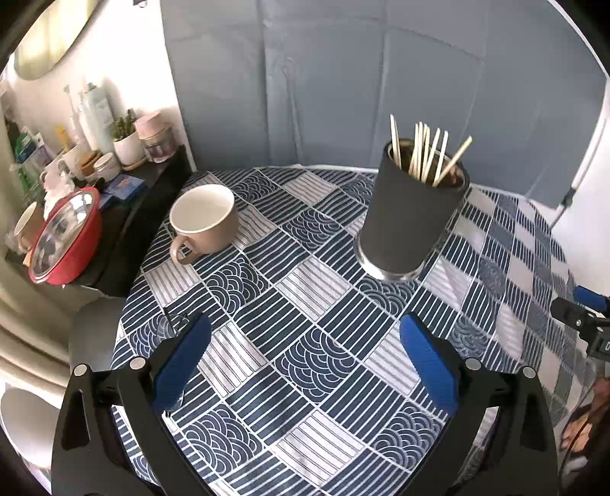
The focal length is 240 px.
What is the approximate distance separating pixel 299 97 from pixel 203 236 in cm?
29.0

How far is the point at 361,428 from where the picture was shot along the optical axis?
19.8 cm

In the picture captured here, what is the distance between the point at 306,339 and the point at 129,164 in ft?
1.59

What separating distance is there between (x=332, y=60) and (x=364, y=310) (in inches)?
15.52

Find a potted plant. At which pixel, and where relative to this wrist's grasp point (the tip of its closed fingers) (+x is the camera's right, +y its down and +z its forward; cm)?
[126,141], offset (-36.0, -25.2, 20.4)

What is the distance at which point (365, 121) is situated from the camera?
0.39 metres

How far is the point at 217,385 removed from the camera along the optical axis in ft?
0.74

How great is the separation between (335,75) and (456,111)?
25.0 cm

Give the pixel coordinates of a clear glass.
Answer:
(172, 324)

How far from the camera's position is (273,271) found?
324 mm

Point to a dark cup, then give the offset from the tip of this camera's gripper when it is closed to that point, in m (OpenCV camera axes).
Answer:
(412,221), offset (0.118, -0.065, 0.106)

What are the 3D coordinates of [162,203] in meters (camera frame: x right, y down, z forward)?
(-0.268, -0.086, 0.377)

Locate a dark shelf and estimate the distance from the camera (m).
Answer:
(126, 229), 0.285 m

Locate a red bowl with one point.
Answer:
[65, 240]

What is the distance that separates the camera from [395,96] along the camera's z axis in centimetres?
33.5

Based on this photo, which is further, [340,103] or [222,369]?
[340,103]

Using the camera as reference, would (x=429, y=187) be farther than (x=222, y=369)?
No

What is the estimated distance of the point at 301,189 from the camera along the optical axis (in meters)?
0.43

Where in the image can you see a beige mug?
[202, 221]

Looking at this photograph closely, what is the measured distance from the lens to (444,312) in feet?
0.93

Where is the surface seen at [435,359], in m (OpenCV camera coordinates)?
(0.050, 0.042, 0.072)

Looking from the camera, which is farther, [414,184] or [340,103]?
[340,103]

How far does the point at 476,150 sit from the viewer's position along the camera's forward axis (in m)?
0.39
